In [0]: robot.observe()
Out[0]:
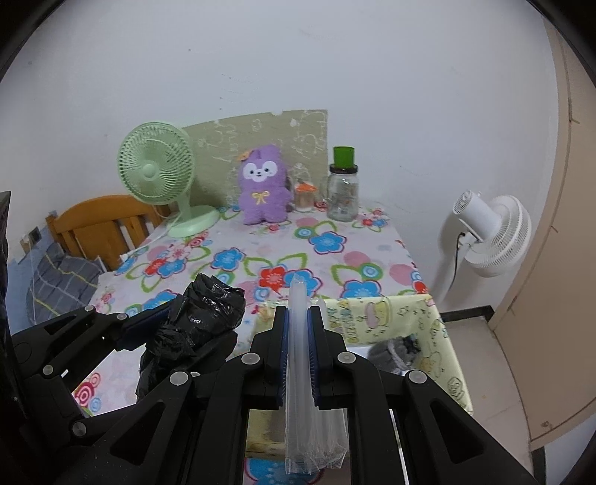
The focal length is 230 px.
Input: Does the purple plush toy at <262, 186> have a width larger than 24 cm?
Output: No
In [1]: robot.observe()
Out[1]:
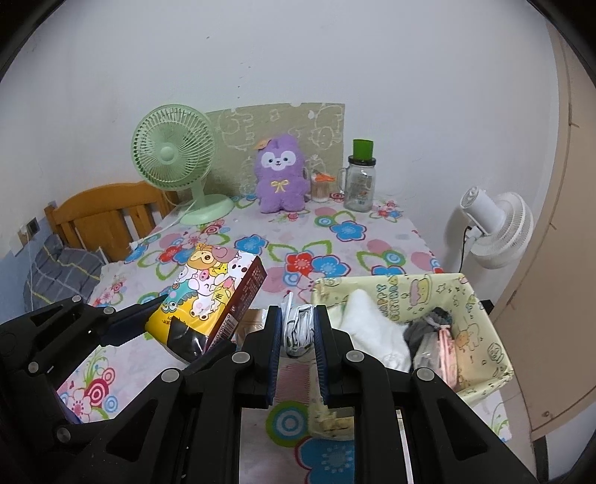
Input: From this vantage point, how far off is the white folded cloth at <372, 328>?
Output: About 19.8 cm from the camera.
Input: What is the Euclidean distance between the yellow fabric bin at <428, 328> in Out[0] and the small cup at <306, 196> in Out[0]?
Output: Close to 48.4 cm.
